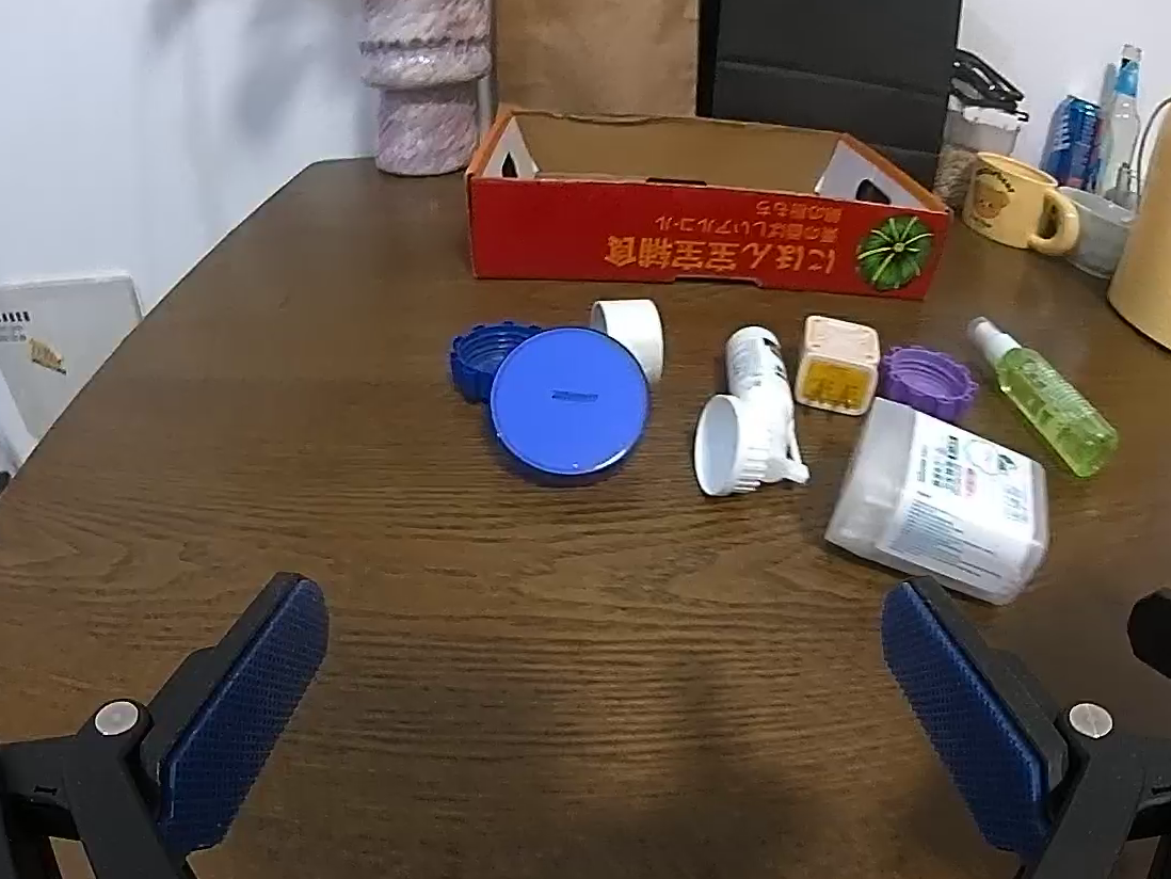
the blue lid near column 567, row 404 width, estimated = 2.5 inches
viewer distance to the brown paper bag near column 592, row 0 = 22.0 inches
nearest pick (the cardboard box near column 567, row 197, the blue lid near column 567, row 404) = the blue lid
